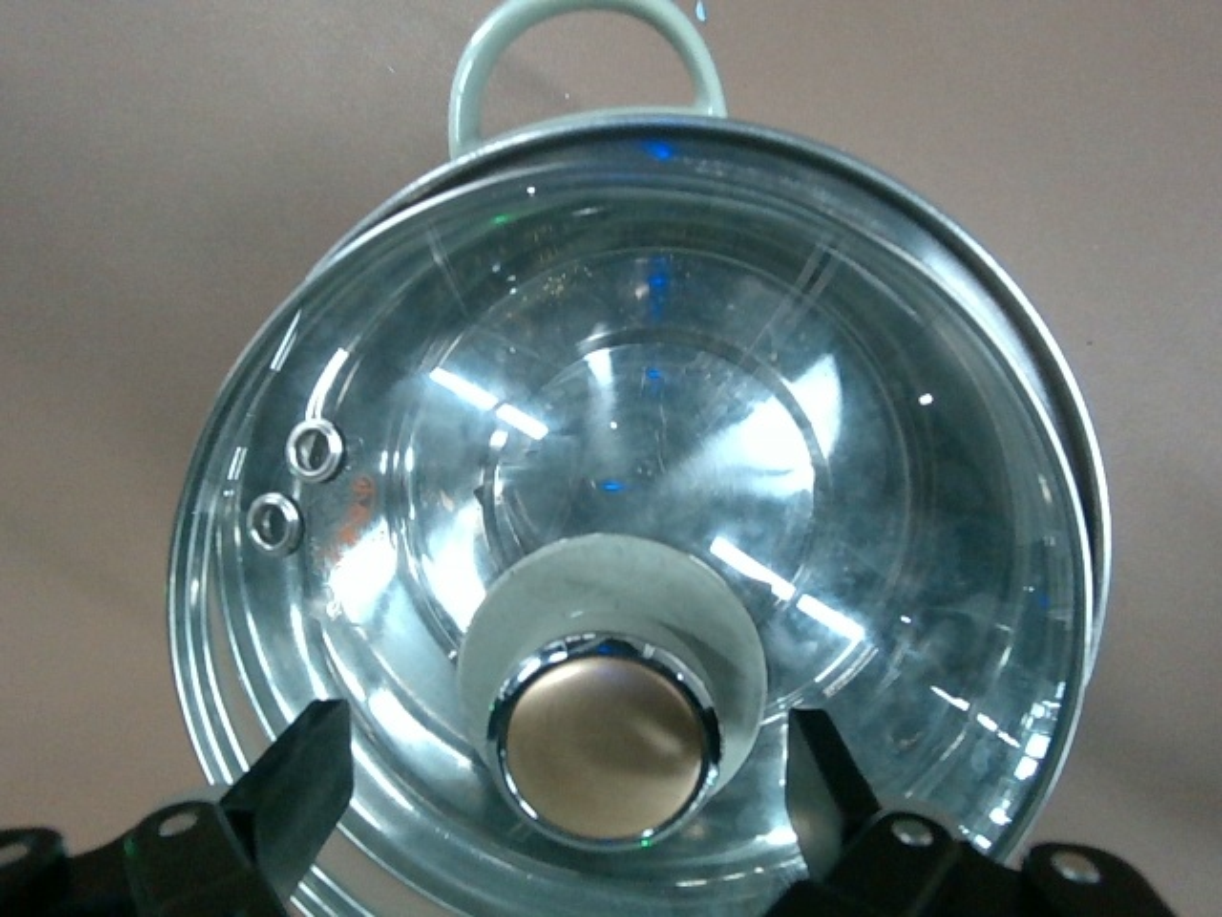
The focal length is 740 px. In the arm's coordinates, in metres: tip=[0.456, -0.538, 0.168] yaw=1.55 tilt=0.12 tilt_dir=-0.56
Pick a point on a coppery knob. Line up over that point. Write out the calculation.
Coppery knob: pixel (608, 736)
Where the gripper would land: (570, 746)
Gap right in the picture ≈ 0.011 m
Gap up in the picture ≈ 0.020 m
Picture right, in the arm's axes = (cos(yaw), sin(yaw)) = (cos(1.55), sin(1.55)) = (0.021, 1.000)
Picture up, in the arm's axes = (-sin(yaw), cos(yaw)) = (-1.000, 0.021)
Move = gap right · picture right + gap up · picture up = 0.011 · (0.021, 1.000) + 0.020 · (-1.000, 0.021) = (-0.020, 0.011) m
New position = tip + move = (0.456, -0.538) + (-0.020, 0.011) = (0.436, -0.527) m
Distance to move = √((-0.020)² + 0.011²) = 0.023 m
Already lined up (within 0.02 m)? 0.023 ≥ 0.02, so no
